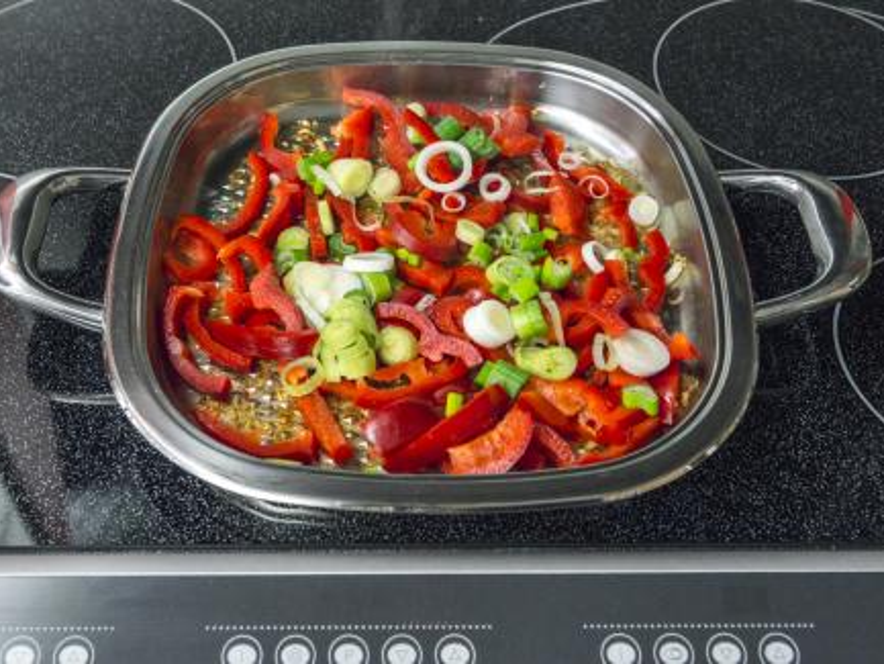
> camera to the pan handle seen at (27,240) distance pls
673 mm
> Give me the range from the camera to the sliced red bell pepper seen at (399,383).
671 mm
> Need depth of the surface at (552,409) from the camera.
655 mm
> Out of the surface at (615,125) and the surface at (431,428), which one is the farther away?
the surface at (615,125)
> How far is the surface at (619,258) from me, looking through this camera?
719 mm
> Work out how far the surface at (552,409) is from the sliced red bell pepper seen at (399,383).
70 mm
> How much distance lies between the pan handle seen at (27,240) and the surface at (431,428), point to point?
203 mm
